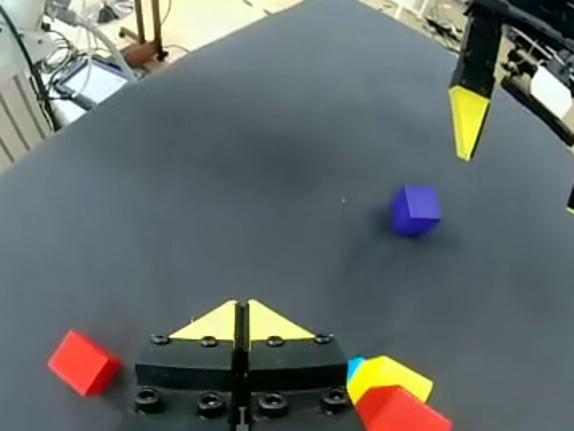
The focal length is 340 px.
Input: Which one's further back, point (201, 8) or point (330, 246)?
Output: point (201, 8)
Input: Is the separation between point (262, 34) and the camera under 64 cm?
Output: yes
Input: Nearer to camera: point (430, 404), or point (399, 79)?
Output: point (430, 404)
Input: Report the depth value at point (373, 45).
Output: about 41.4 cm
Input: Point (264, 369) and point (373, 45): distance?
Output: about 44.9 cm
